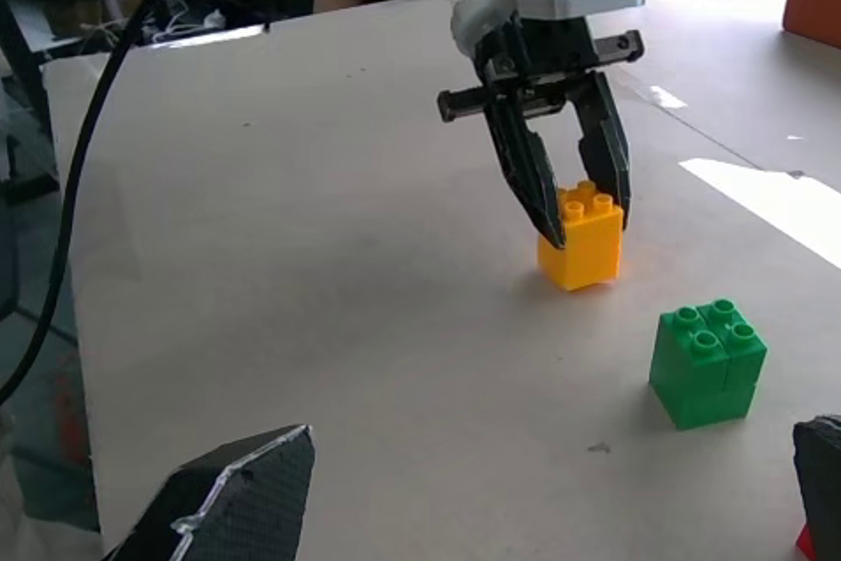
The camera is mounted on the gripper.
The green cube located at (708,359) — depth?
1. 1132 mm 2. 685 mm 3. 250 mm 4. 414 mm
3

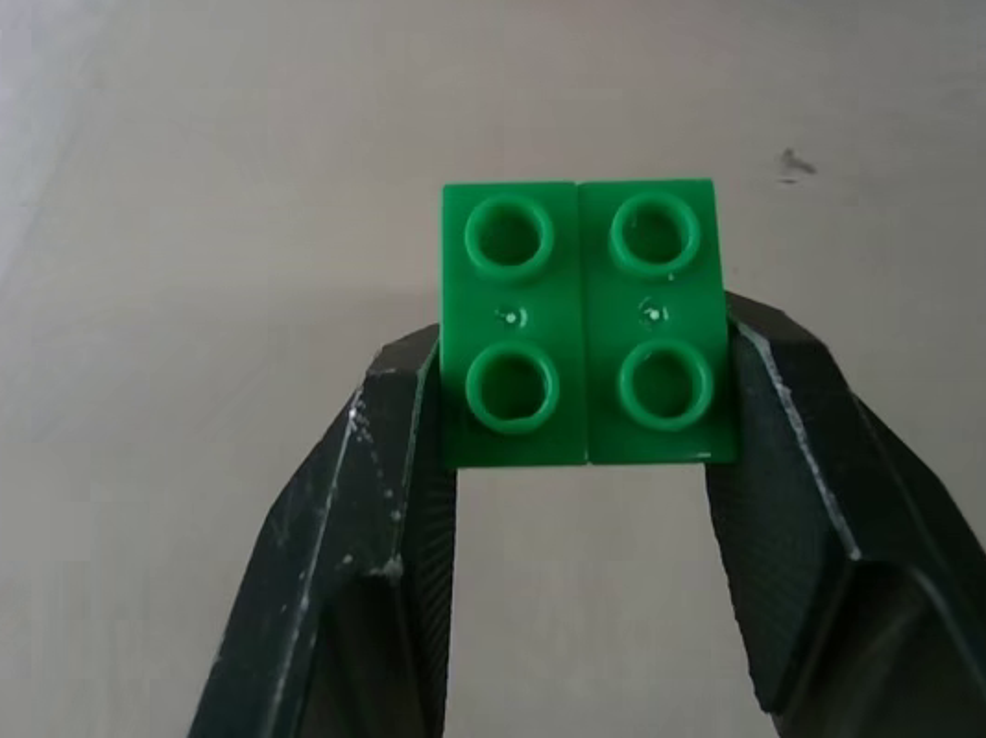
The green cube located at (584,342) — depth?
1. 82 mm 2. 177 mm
1

